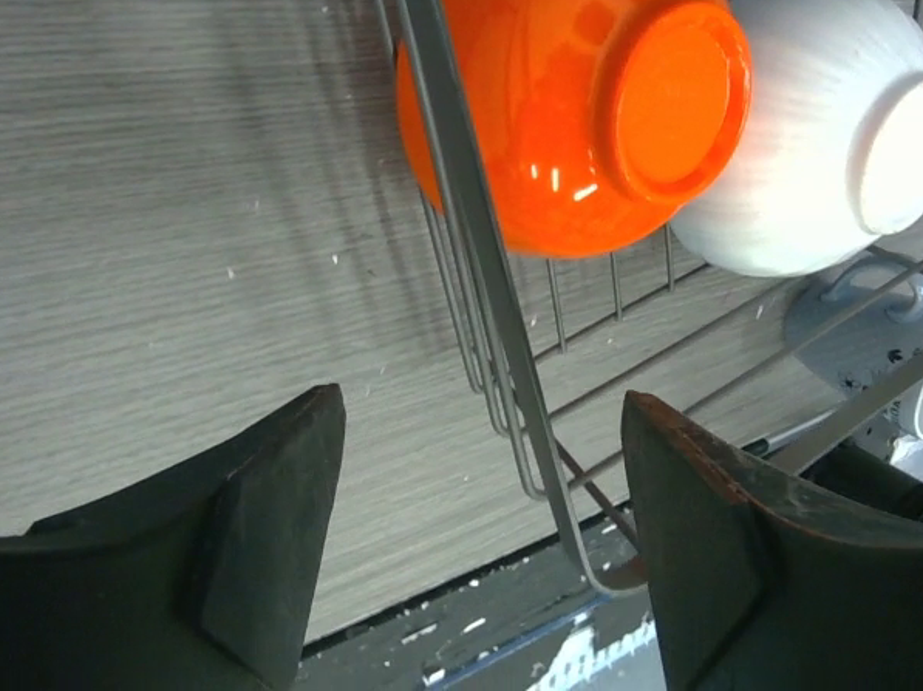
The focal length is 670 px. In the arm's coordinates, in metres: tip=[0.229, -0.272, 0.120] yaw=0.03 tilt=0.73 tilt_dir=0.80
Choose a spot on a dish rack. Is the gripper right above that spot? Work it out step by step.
Dish rack: at (466, 215)
Going straight down, the gripper lands at: (319, 278)
Offset right in the picture ≈ -0.006 m (measured in the arm's xy plane; from this camera angle, the point appears right of the landing spot)
Offset up in the picture ≈ 0.044 m
Picture right, in the arm's axes = (cos(yaw), sin(yaw)) = (cos(0.03), sin(0.03)) = (1.000, 0.030)
Picture up, in the arm's axes = (-sin(yaw), cos(yaw)) = (-0.030, 1.000)
Move = offset right × picture right + offset up × picture up = -0.006 × (1.000, 0.030) + 0.044 × (-0.030, 1.000) = (-0.007, 0.044) m
New position = tip + move = (0.229, -0.272) + (-0.007, 0.044) = (0.222, -0.228) m
Distance to move = √((-0.007)² + 0.044²) = 0.045 m
Lined up (within 0.02 m)? 0.045 ≥ 0.02, so no
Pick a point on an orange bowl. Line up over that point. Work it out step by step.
Orange bowl: at (603, 57)
Going straight down, the gripper lands at: (319, 278)
Offset right in the picture ≈ 0.048 m
Offset up in the picture ≈ 0.072 m
Picture right, in the arm's axes = (cos(yaw), sin(yaw)) = (cos(0.03), sin(0.03)) = (1.000, 0.030)
Picture up, in the arm's axes = (-sin(yaw), cos(yaw)) = (-0.030, 1.000)
Move = offset right × picture right + offset up × picture up = 0.048 × (1.000, 0.030) + 0.072 × (-0.030, 1.000) = (0.046, 0.073) m
New position = tip + move = (0.229, -0.272) + (0.046, 0.073) = (0.275, -0.199) m
Distance to move = √(0.046² + 0.073²) = 0.086 m
Lined up before moving (within 0.02 m)? 0.086 ≥ 0.02, so no
